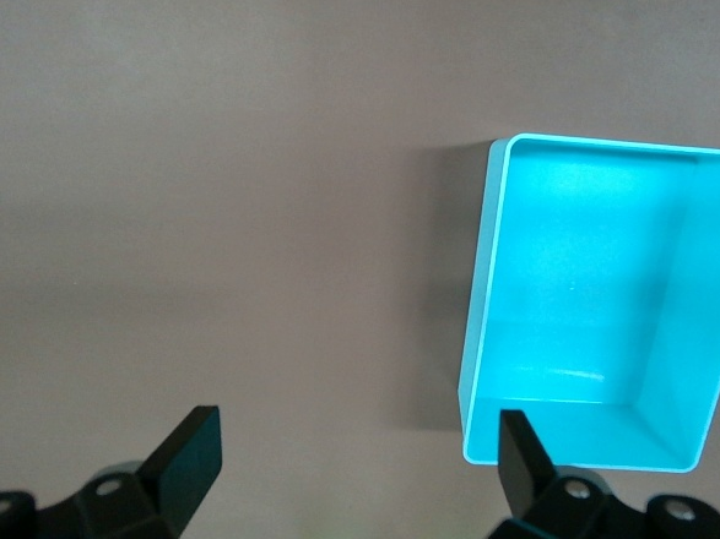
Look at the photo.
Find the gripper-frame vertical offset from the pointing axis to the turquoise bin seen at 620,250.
15 millimetres up
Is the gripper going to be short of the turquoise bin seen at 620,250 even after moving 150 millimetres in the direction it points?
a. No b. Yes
b. Yes
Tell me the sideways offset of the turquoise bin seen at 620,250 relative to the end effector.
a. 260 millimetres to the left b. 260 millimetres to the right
b. 260 millimetres to the right
